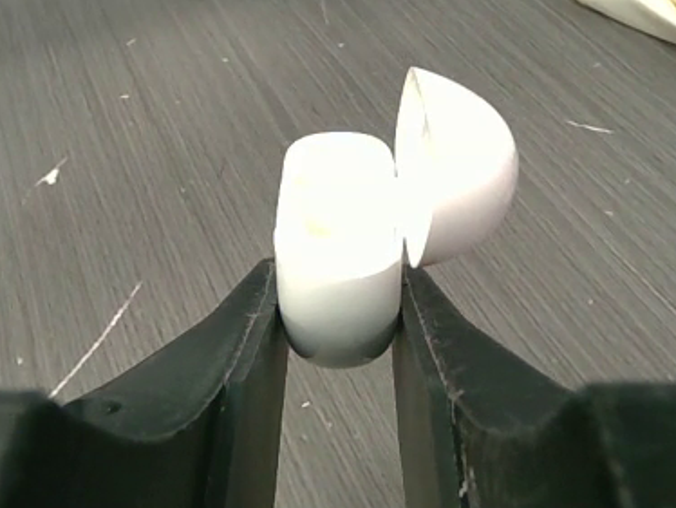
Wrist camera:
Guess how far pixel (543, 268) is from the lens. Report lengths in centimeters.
Around 32.3 centimeters.
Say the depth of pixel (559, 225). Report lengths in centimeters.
Around 33.8 centimeters.
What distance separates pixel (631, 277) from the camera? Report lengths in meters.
Around 0.316 meters.
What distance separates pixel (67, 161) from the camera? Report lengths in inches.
Around 15.3 inches.
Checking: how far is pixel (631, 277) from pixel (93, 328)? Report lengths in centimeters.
Around 24.1 centimeters.
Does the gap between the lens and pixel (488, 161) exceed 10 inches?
Nope.
